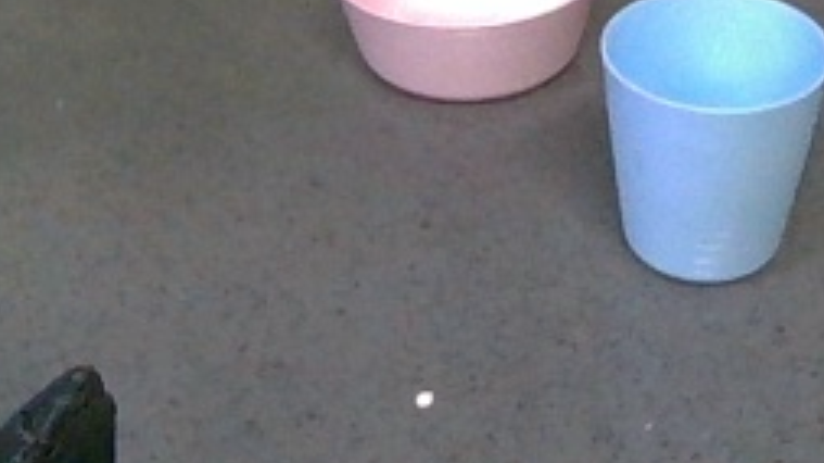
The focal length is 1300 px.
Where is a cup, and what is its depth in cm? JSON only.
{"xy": [714, 73], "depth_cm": 47.9}
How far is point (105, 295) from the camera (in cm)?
45.8
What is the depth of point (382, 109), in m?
0.561
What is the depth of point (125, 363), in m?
0.429
